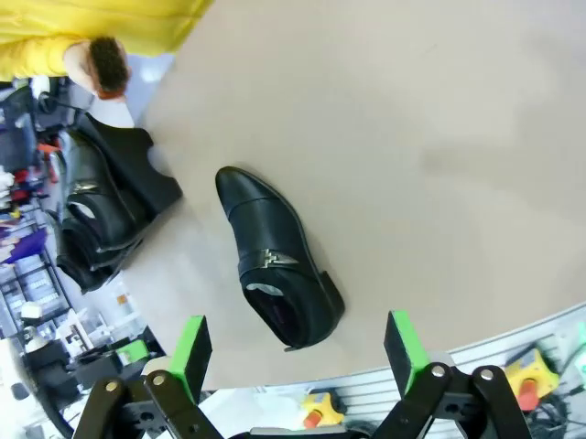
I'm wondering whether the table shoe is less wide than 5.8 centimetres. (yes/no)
No.
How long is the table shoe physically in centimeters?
Approximately 27 centimetres.
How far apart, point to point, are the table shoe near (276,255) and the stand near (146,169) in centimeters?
Approximately 31 centimetres.
